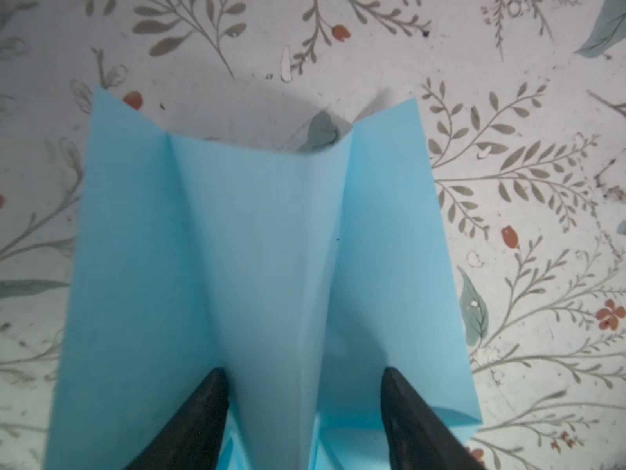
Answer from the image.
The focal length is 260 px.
[request] I'd like the distance from the camera to point (539, 55). (in centimeters)
[reply] 10.5 centimeters
[request] How far does the camera sit from point (484, 174) in centimeters?
[reply] 10.6 centimeters
[request] What's the camera's distance to point (423, 424) in centimeters?
[reply] 6.7 centimeters
[request] 9 centimeters — is point (529, 309) closer than that to the camera? Reply YES or NO.
[reply] NO
[request] Need depth of point (601, 206) from the camera. (in centimeters)
[reply] 11.6 centimeters
